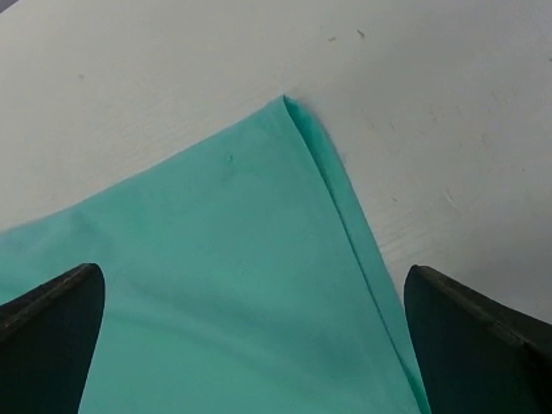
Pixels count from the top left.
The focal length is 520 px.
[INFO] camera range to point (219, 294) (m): 0.307
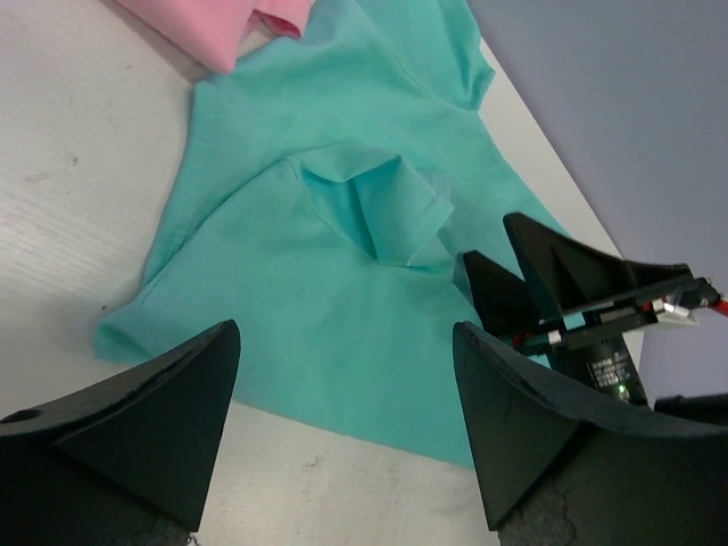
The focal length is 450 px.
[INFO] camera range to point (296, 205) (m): 0.281
